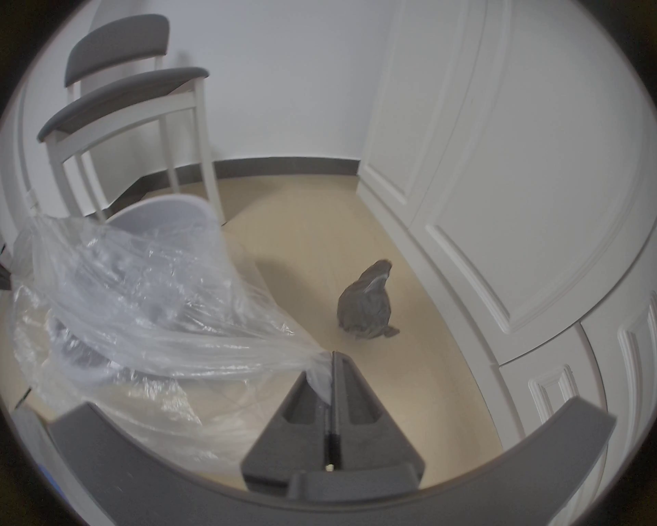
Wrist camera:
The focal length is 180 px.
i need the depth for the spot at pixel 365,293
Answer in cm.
roughly 24 centimeters
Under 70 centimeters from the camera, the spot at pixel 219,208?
yep
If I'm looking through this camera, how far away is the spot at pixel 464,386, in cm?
roughly 28 centimeters
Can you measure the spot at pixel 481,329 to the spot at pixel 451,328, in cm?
roughly 9 centimeters
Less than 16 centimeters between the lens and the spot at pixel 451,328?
nope
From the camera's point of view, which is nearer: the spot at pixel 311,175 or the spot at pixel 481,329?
the spot at pixel 481,329
